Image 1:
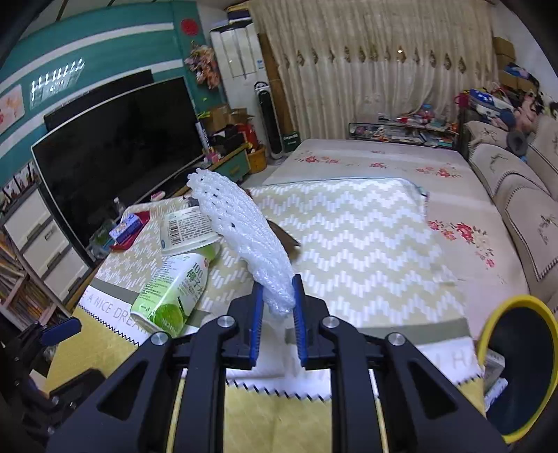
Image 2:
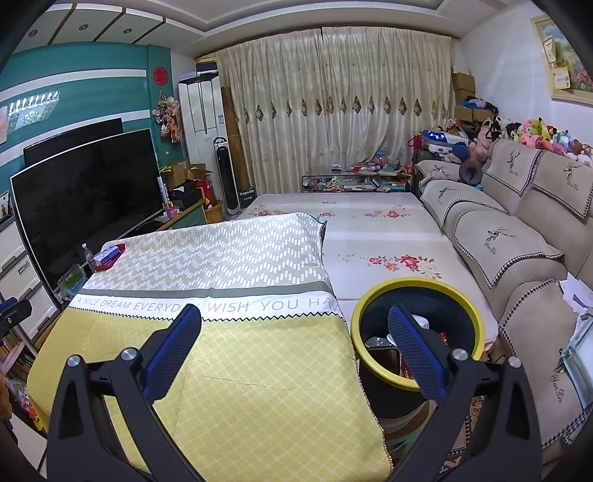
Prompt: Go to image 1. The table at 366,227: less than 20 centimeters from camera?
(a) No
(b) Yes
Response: a

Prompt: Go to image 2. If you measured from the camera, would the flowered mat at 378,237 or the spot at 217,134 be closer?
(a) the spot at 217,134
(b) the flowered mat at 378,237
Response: b

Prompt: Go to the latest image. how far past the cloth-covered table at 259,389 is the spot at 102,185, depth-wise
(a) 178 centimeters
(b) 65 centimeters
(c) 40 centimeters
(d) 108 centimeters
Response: d

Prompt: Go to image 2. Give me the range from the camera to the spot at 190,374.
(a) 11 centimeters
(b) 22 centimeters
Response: b

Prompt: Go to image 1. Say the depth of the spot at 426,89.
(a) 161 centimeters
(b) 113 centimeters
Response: a

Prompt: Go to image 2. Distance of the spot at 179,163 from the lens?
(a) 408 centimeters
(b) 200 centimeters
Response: b

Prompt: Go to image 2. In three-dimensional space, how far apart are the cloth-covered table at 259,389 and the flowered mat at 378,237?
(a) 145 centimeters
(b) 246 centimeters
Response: a

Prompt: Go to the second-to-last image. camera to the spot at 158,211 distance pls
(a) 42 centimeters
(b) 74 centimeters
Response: a

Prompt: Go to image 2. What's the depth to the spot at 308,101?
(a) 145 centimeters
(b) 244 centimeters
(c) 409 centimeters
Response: b

